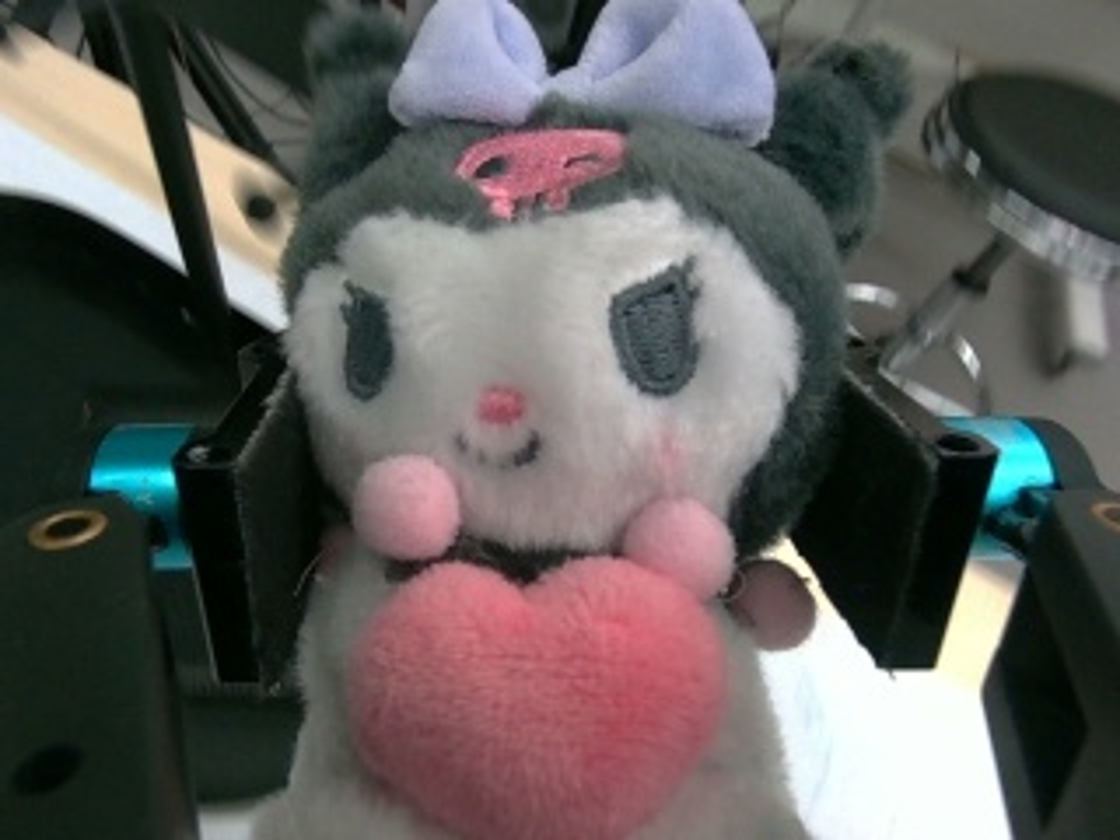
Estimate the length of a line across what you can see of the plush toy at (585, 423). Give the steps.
True size ≈ 6.3 cm
Endpoints: (277, 408), (826, 436)
Size in the image = √((826 − 277)² + (436 − 408)²) = 550 px
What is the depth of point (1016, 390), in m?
1.33
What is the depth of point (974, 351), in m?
1.35
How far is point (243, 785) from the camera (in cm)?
21.9
